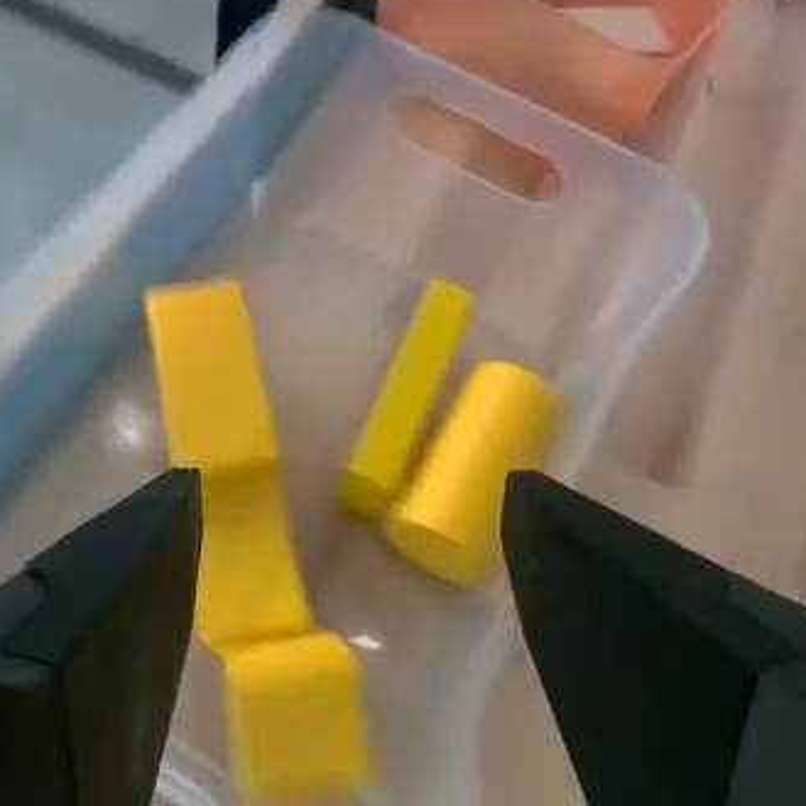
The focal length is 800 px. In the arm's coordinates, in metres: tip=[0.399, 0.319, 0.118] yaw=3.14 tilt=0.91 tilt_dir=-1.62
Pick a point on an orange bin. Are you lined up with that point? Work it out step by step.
Orange bin: at (552, 25)
Where the gripper would land if it went straight down: (315, 659)
Offset right in the image ≈ 0.087 m
Offset up in the image ≈ 0.213 m
Image right, in the arm's axes = (cos(yaw), sin(yaw)) = (cos(3.14), sin(3.14)) = (-1.000, 0.002)
Image up, in the arm's axes = (-sin(yaw), cos(yaw)) = (-0.002, -1.000)
Move = offset right × image right + offset up × image up = 0.087 × (-1.000, 0.002) + 0.213 × (-0.002, -1.000) = (-0.087, -0.213) m
Goal = tip + move = (0.399, 0.319) + (-0.087, -0.213) = (0.312, 0.106) m
Length of the move = √((-0.087)² + (-0.213)²) = 0.230 m
Lined up (within 0.02 m)? 0.230 ≥ 0.02, so no
